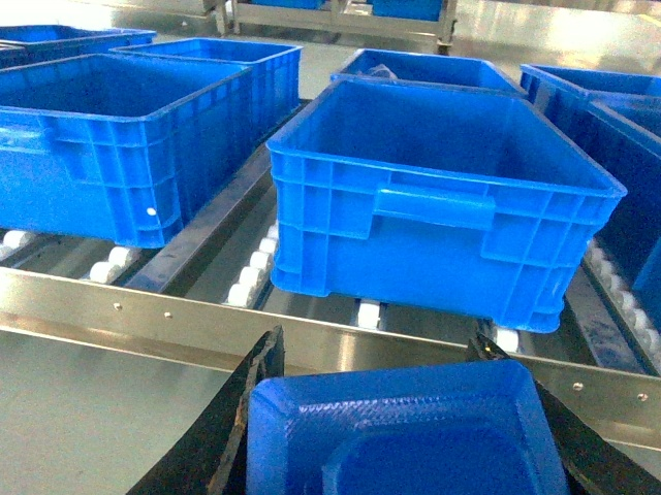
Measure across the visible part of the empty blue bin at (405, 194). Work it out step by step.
Physical size ≈ 29.8 cm
Edge pixels: (272, 173), (601, 226)
Size in pixels = √((601 - 272)² + (226 - 173)²) = 333 px
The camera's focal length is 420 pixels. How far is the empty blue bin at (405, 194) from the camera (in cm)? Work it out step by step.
Distance from the camera = focal length × physical size / size in pixels = 420 × 29.8 / 333 = 37.6 cm
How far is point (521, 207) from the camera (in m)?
0.36
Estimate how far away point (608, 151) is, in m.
0.62
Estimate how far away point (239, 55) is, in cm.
115.0
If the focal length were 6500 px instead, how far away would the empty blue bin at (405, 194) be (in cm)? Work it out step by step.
Distance from the camera = focal length × physical size / size in pixels = 6500 × 29.8 / 333 = 581.7 cm
